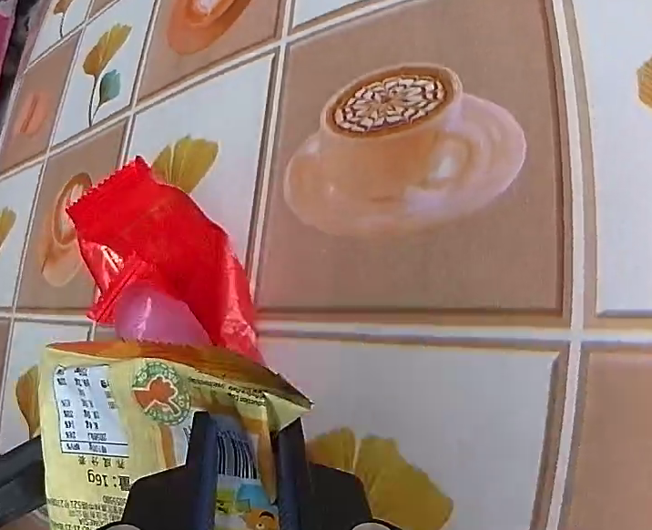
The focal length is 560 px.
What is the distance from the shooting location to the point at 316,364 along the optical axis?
143 mm

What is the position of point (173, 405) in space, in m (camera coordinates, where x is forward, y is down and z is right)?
(0.115, 0.030, -0.033)

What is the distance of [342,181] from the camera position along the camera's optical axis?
0.500 feet

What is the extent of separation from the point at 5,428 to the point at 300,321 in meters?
0.22

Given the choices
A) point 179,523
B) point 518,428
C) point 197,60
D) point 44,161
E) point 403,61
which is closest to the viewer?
point 179,523

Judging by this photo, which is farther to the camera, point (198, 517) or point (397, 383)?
point (397, 383)

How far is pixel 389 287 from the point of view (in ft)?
0.44

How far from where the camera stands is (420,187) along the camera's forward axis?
13.6 cm

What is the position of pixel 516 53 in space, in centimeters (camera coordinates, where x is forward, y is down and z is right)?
(12.6, -5.2, 4.8)

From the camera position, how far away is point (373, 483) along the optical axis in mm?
124

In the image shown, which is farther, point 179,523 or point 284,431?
point 284,431

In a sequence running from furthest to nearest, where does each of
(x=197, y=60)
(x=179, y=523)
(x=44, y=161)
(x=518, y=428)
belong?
(x=44, y=161) → (x=197, y=60) → (x=518, y=428) → (x=179, y=523)

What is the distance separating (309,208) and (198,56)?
0.10 metres

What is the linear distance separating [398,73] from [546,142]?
0.05m

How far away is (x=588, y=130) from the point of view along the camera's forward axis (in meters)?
0.11

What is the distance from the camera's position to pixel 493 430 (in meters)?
0.11

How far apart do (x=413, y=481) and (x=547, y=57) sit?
0.10 m

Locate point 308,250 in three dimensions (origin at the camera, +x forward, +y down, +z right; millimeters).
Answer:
(154, -4, -5)

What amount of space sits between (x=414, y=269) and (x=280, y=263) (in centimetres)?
4.4

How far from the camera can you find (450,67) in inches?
5.41

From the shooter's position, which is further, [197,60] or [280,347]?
[197,60]

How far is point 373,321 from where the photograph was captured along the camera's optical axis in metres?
0.14
